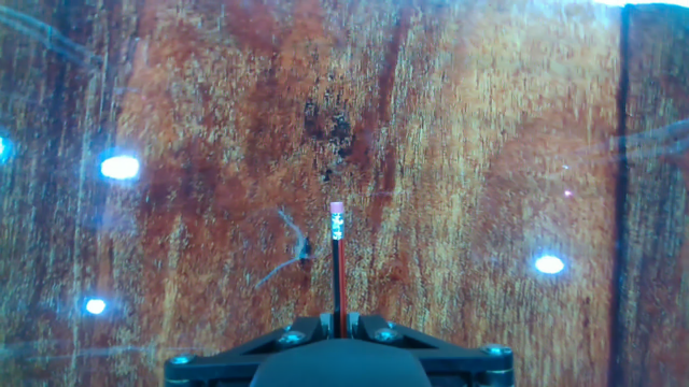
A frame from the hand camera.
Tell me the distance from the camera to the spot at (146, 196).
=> 0.338 metres.
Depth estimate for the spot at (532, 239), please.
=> 0.331 metres.
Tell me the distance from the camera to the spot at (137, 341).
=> 0.334 metres.
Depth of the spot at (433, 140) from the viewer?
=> 0.334 metres.
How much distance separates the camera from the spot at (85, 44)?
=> 0.341 metres.
